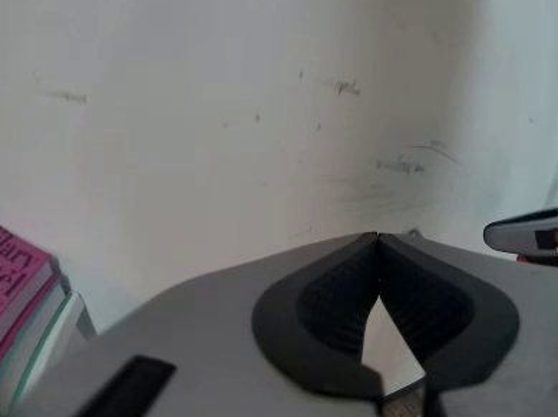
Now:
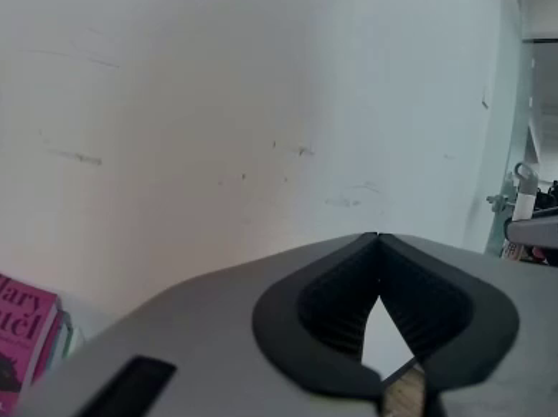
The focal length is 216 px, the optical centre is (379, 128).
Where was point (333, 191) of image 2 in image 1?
[387, 150]
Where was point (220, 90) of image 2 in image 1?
[225, 0]
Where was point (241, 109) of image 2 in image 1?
[253, 24]
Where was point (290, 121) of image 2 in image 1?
[324, 43]
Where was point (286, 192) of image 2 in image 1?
[319, 146]
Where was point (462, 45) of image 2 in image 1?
out of view
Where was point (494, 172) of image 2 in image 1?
out of view
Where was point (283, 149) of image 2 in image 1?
[314, 83]
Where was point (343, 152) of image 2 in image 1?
[402, 96]
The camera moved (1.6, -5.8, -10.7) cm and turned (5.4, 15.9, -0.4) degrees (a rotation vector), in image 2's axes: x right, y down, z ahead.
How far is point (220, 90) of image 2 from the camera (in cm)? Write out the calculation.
Same point in image 1: (225, 0)
Lens distortion: too large to triangulate
Estimated depth ≈ 22.9 cm
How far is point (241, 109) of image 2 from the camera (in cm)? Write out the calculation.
Same point in image 1: (253, 24)
Lens distortion: too large to triangulate
Estimated depth ≈ 25.0 cm
